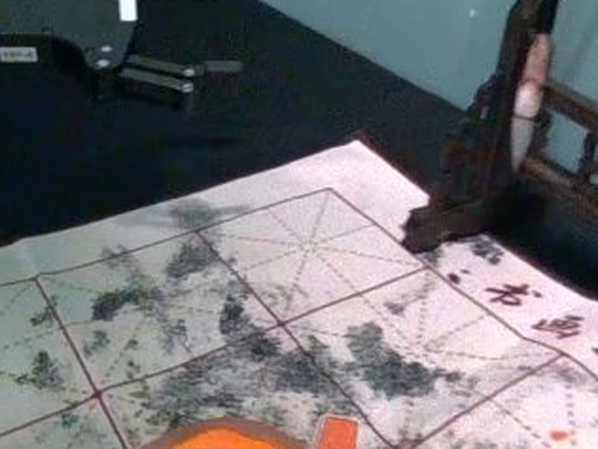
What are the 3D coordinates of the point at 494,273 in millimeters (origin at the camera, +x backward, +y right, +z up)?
(-416, 109, -28)

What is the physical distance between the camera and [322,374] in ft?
1.155

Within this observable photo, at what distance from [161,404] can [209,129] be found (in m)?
0.271

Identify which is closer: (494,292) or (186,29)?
(494,292)

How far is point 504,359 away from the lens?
1.172 ft

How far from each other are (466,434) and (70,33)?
263mm

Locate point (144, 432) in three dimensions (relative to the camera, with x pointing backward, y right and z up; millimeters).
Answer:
(-320, -67, -90)

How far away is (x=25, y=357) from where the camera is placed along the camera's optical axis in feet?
1.166

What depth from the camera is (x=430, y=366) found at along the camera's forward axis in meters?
0.357

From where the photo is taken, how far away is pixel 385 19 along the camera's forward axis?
652mm

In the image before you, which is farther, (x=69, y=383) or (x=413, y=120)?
(x=413, y=120)

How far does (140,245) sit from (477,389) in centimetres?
20.9

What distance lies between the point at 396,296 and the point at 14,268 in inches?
8.34

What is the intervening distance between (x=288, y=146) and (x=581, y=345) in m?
0.259

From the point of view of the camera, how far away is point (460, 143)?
1.340 ft

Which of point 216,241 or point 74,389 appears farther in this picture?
point 216,241

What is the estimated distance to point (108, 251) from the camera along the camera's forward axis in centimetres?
43.1

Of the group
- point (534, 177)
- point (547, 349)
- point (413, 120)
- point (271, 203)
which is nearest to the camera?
point (547, 349)

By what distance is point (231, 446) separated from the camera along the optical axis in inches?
11.68

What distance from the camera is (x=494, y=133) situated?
0.410 meters

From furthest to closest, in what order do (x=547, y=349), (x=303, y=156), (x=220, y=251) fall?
(x=303, y=156)
(x=220, y=251)
(x=547, y=349)

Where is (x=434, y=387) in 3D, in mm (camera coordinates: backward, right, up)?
(-347, 63, -76)

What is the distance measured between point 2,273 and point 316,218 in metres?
0.185
